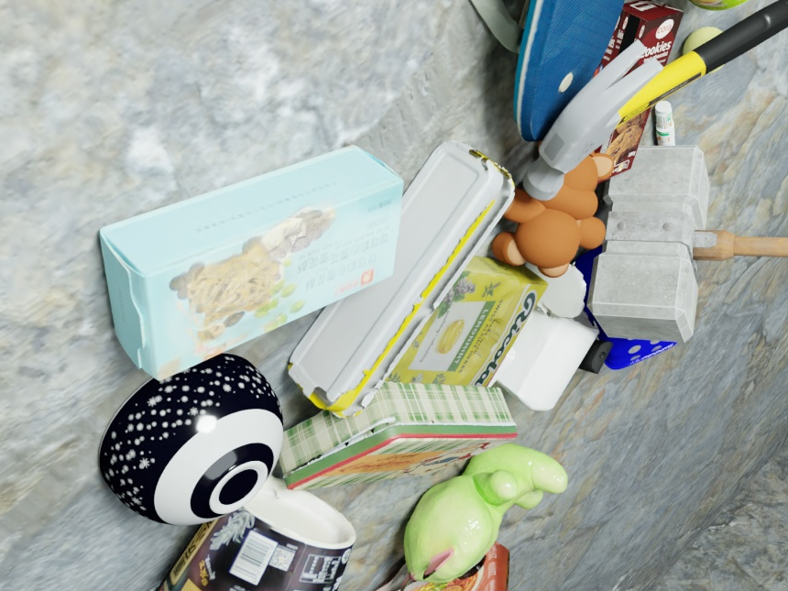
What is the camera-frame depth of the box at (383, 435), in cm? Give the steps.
Edges: (279, 456), (514, 421)
Physical size across the view ~ 19.7 cm
Size in the image = sqrt((514 - 279)**2 + (456 - 421)**2) = 238 px
Focal length ~ 840 px
Distance = focal length * physical size / size in the image = 840 * 19.7 / 238 = 69.5 cm
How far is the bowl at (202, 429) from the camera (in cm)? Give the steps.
Edges: (102, 438), (282, 438)
Physical size across the view ~ 11.8 cm
Size in the image = 282 - 102 = 180 px
Distance = focal length * physical size / size in the image = 840 * 11.8 / 180 = 55.1 cm
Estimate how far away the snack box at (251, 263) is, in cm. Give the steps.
Edges: (110, 307), (400, 211)
Physical size across the view ~ 17.7 cm
Size in the image = sqrt((400 - 110)**2 + (307 - 211)**2) = 305 px
Distance = focal length * physical size / size in the image = 840 * 17.7 / 305 = 48.7 cm
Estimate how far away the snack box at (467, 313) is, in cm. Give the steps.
Edges: (388, 379), (546, 283)
Physical size across the view ~ 15.3 cm
Size in the image = sqrt((546 - 388)**2 + (379 - 283)**2) = 185 px
Distance = focal length * physical size / size in the image = 840 * 15.3 / 185 = 69.5 cm
